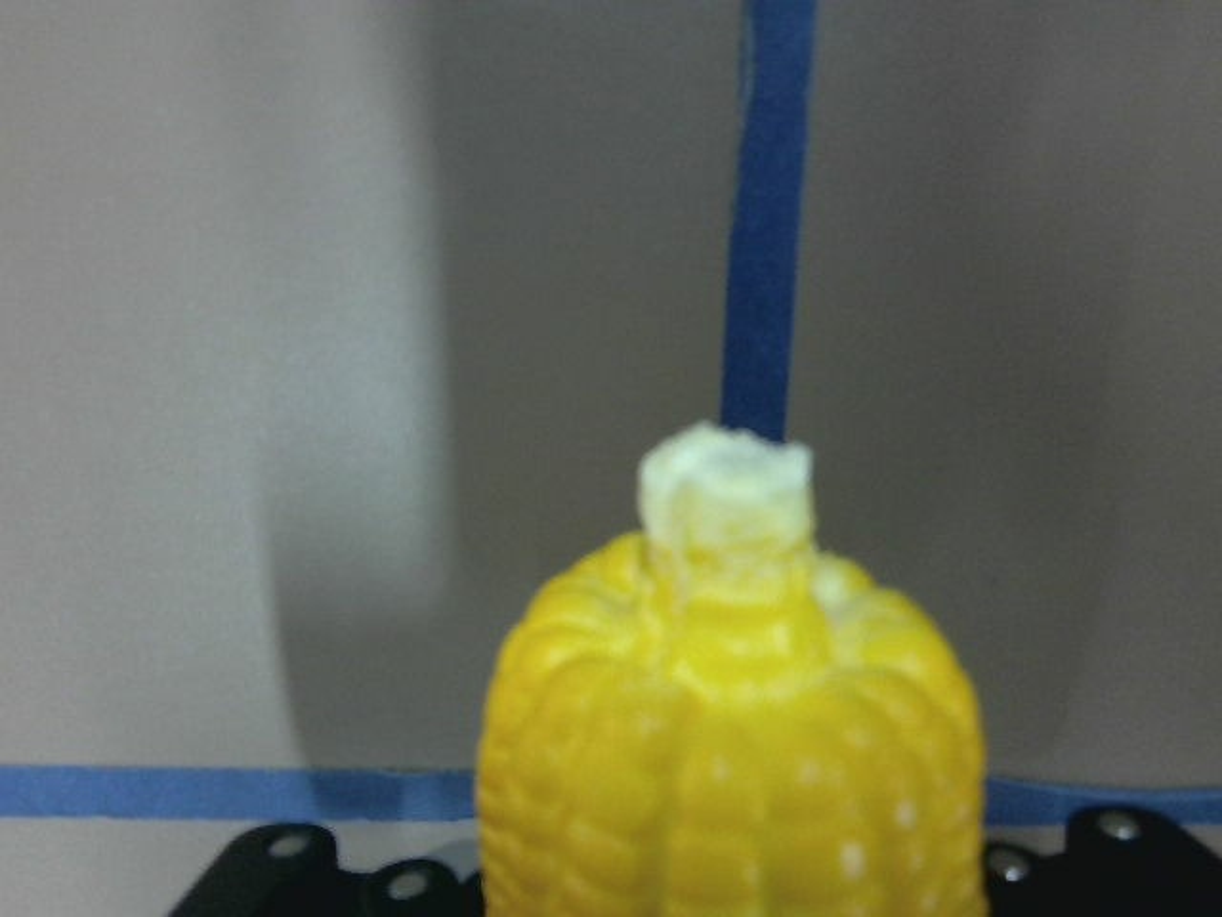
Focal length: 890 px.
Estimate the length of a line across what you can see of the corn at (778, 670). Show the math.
Actual size ≈ 6.0 cm
Opposite edges: (495, 670), (961, 670)
Size in the image = 961 - 495 = 466 px
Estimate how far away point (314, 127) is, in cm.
12.3
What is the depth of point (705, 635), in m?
0.107
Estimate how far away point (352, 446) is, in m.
0.134
